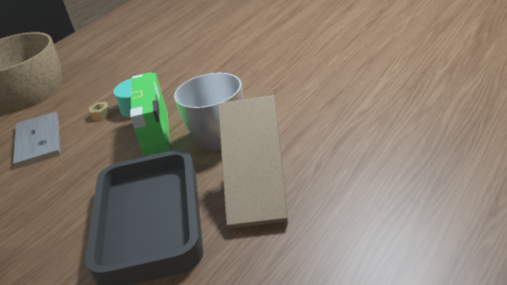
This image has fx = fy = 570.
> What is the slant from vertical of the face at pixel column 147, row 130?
0°
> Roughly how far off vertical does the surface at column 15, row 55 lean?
5°
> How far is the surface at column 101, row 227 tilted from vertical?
5°
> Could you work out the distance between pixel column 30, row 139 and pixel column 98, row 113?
9.3cm
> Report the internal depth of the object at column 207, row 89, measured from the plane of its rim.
6.0cm
